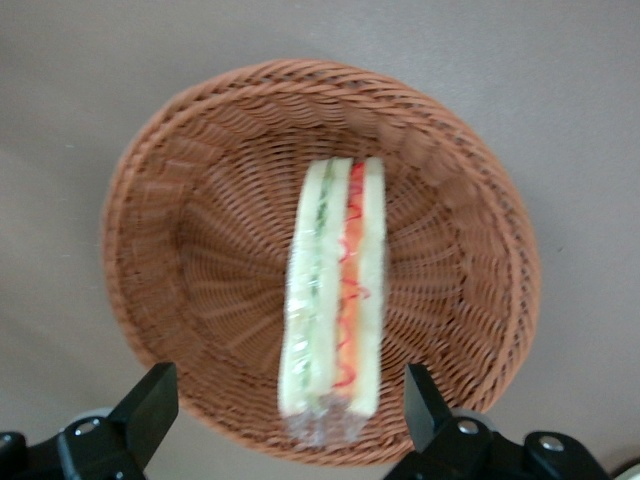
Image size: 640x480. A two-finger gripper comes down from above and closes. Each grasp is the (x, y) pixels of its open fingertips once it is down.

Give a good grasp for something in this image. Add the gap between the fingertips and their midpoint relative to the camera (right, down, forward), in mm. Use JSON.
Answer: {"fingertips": [[252, 327], [419, 348]], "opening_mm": 90, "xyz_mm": [6, 49, 207]}

